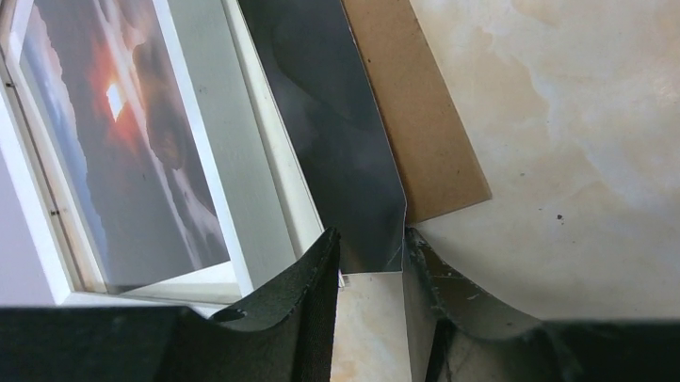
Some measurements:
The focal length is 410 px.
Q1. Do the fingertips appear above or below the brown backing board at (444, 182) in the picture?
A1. Below

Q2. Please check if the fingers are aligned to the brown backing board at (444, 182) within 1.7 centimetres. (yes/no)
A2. No

